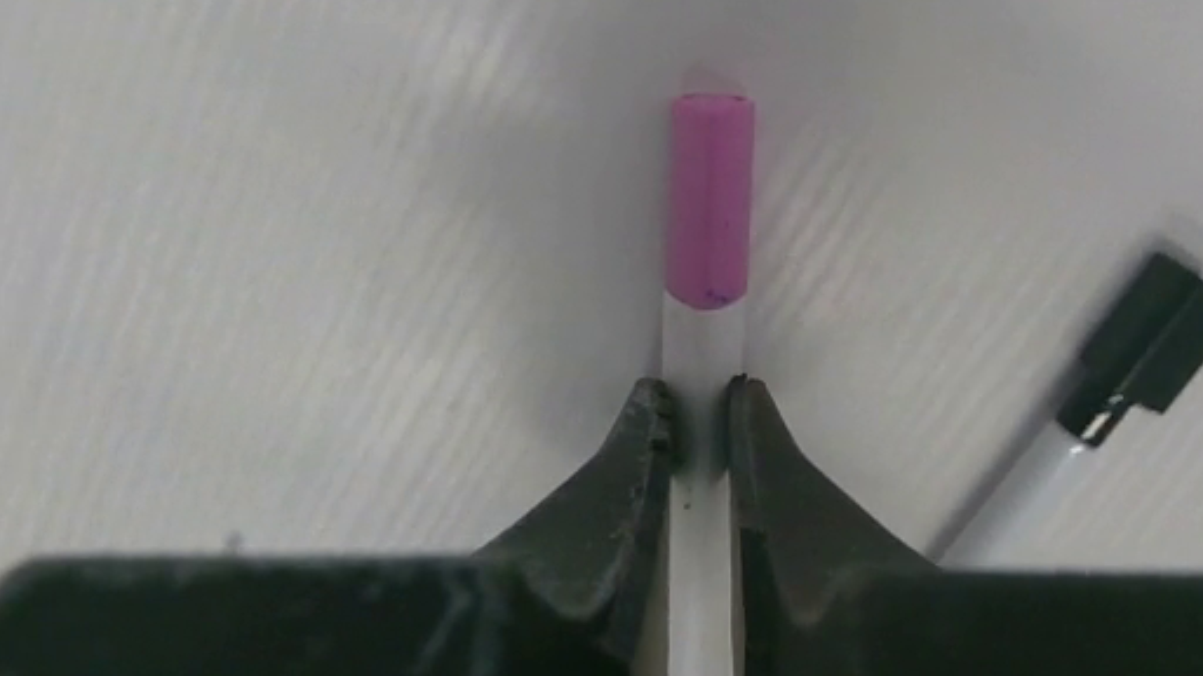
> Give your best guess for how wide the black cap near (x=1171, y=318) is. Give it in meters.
~0.016 m.
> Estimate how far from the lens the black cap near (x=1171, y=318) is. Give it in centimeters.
~14.4 cm.
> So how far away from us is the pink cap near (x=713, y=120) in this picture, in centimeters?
~13.2 cm.
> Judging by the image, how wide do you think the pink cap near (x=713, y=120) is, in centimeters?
~1.2 cm.
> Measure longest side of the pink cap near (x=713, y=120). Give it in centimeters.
~3.2 cm.
